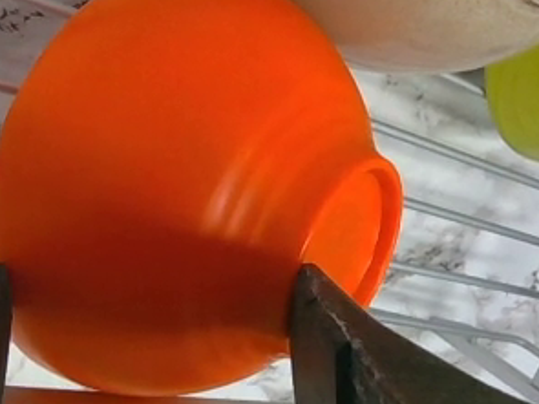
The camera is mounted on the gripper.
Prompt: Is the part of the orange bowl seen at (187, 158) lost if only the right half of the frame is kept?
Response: yes

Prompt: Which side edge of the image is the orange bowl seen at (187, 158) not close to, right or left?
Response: right

